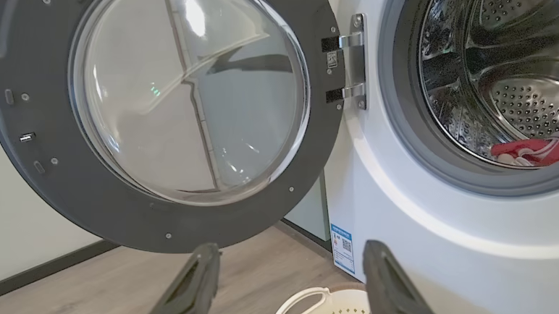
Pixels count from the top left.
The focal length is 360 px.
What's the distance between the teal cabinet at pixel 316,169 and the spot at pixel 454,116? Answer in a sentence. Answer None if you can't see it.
None

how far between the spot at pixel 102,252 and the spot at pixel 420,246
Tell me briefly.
Around 95.4 cm, point to point.

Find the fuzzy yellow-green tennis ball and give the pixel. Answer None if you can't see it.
None

